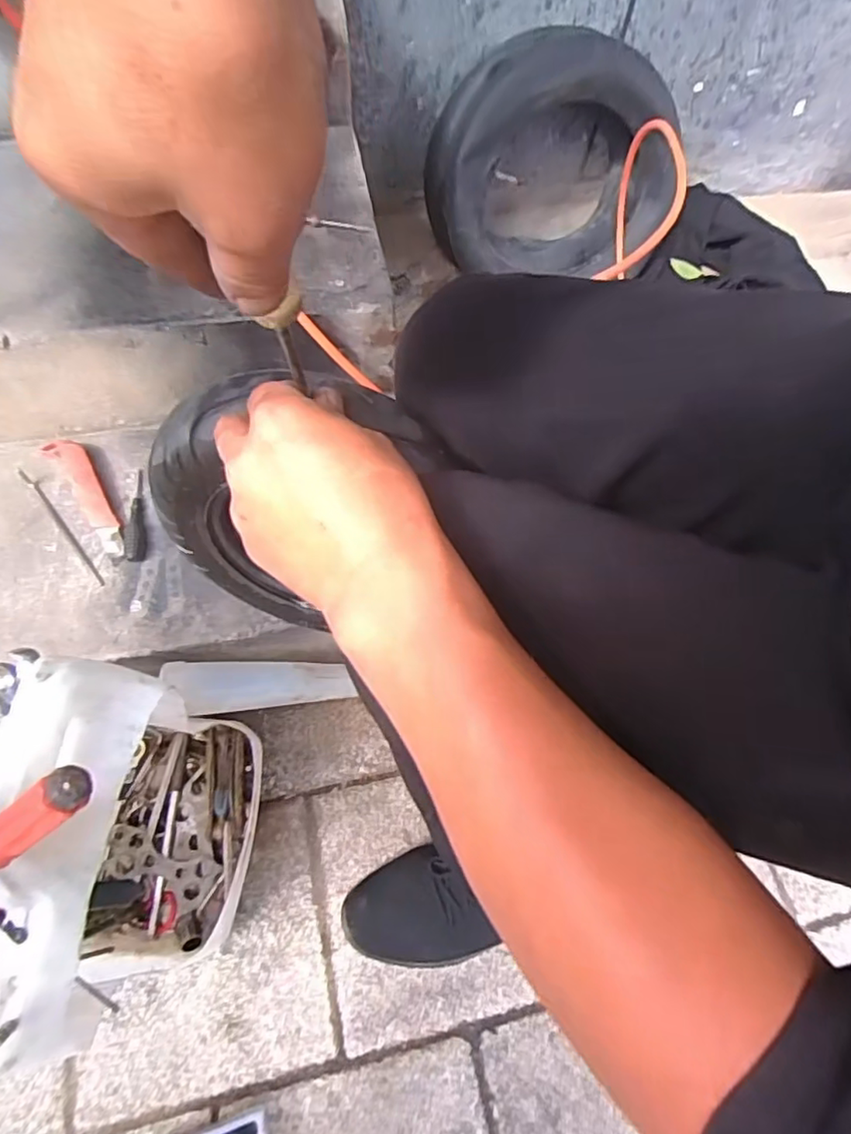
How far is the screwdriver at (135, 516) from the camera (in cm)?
59.5
